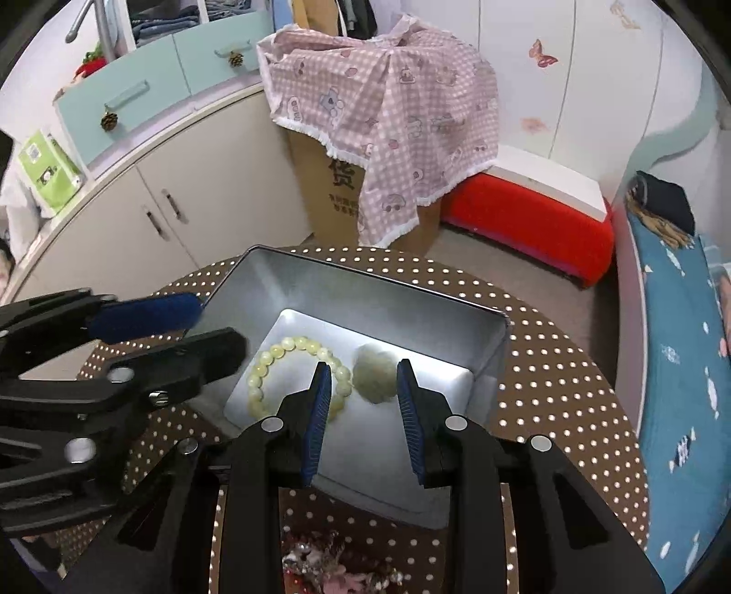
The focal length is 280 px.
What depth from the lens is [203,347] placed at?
0.086 metres

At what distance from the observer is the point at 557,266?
3.302 ft

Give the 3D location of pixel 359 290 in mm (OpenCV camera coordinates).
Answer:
(0, -7, 146)

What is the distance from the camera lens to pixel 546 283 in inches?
41.37

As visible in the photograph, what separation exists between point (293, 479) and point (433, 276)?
184mm

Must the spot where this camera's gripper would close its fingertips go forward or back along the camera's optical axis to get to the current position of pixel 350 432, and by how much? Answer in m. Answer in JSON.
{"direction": "forward", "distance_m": 0.024}

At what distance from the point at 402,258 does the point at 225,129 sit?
76.9 centimetres

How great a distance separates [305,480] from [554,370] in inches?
6.98

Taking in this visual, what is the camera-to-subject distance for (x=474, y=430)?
2.86 inches

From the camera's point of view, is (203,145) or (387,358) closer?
(387,358)

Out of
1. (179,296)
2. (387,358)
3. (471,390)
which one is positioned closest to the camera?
(179,296)

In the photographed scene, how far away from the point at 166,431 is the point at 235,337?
0.145 m

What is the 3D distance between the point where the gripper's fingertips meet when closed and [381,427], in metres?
0.042

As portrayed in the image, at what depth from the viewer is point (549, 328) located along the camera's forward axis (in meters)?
0.178

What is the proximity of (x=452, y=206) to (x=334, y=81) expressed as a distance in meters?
0.756

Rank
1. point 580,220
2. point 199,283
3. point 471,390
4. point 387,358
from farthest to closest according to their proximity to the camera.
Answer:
point 580,220
point 199,283
point 387,358
point 471,390

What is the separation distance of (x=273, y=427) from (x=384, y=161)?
2.149 ft

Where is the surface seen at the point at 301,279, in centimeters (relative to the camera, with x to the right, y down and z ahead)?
(-3.4, -1.5, 16.2)

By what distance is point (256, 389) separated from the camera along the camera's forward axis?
171mm

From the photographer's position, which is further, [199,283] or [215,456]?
[199,283]

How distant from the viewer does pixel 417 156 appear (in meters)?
0.672

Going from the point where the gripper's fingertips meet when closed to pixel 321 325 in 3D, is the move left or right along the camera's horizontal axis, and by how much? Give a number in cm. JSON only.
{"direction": "left", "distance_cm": 2.8}

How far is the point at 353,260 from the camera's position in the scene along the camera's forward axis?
235 mm

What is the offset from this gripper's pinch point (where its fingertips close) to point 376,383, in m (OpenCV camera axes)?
(0.008, 0.011, 0.037)

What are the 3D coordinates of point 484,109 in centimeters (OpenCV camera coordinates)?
(48.0, -75.2, 81.9)

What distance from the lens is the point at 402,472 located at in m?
0.137

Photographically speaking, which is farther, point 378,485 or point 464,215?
point 464,215
